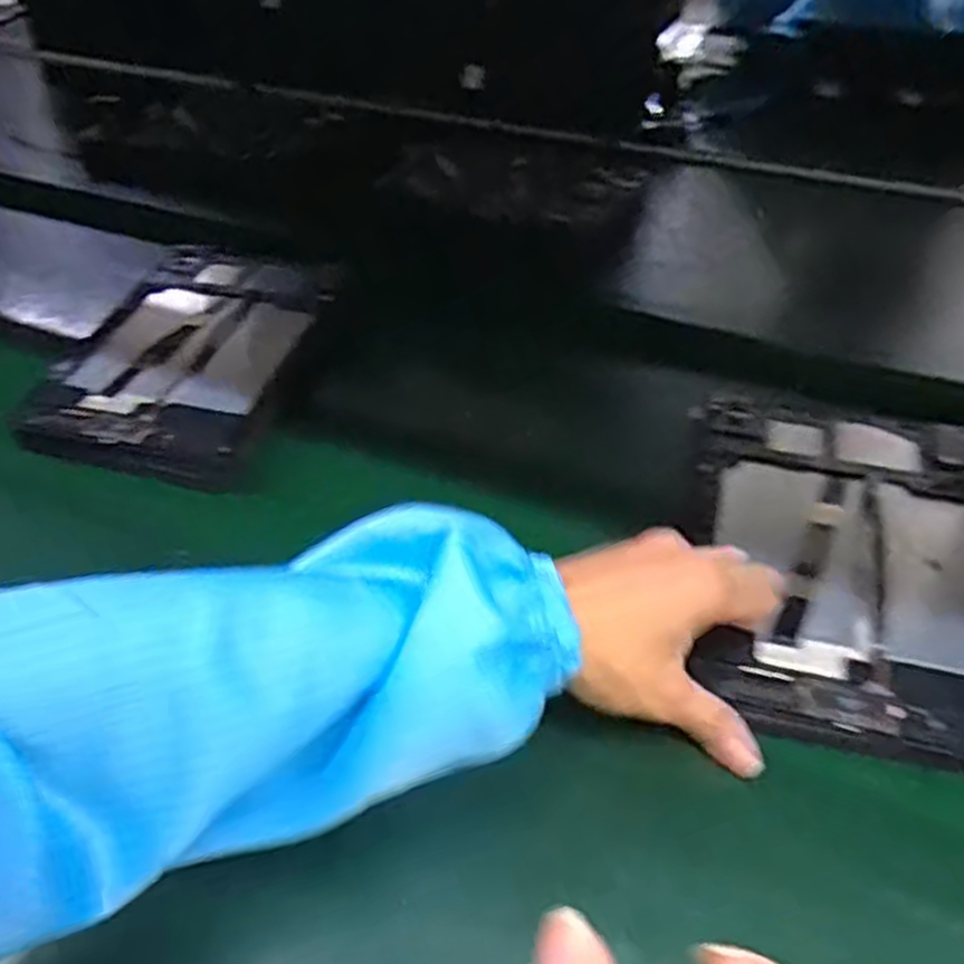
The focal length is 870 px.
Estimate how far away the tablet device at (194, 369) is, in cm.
61.8
